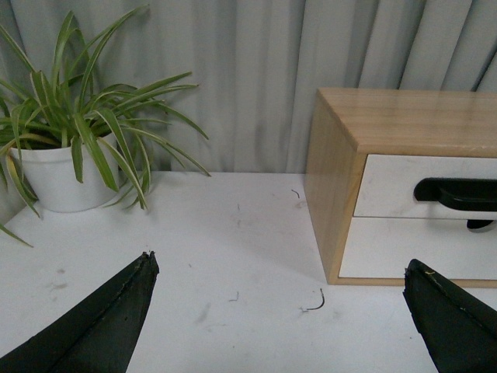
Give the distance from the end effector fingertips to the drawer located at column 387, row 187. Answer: 11.2 inches
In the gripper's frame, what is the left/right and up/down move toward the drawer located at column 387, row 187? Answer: 5.8 inches right and 3.9 inches down
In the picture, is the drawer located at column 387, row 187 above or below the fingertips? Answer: above
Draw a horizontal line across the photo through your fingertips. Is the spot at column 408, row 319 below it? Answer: yes
